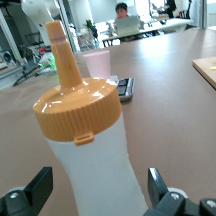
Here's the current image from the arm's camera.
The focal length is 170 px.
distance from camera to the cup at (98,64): 496 mm
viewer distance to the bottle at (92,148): 92 mm
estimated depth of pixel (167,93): 444 mm
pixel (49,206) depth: 225 mm
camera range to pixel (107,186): 108 mm
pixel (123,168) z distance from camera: 114 mm
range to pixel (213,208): 91 mm
